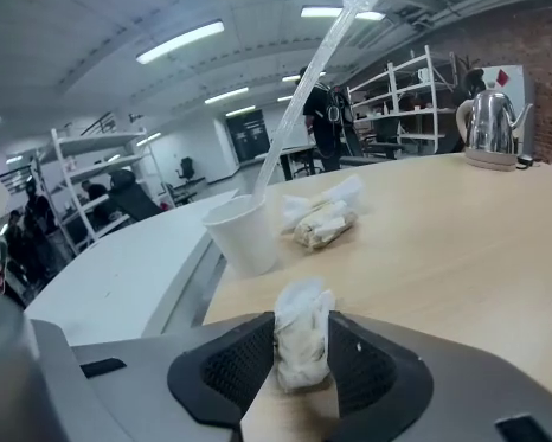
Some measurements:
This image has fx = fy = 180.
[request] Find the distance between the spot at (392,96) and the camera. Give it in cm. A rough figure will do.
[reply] 258 cm
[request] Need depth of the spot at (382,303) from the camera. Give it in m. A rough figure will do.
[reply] 0.11 m
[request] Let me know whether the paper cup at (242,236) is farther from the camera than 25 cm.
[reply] nope
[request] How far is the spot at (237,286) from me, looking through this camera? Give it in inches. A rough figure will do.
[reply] 7 in
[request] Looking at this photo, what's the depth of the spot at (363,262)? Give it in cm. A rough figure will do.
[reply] 16 cm
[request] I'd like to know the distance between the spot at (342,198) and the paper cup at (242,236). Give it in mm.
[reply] 135 mm
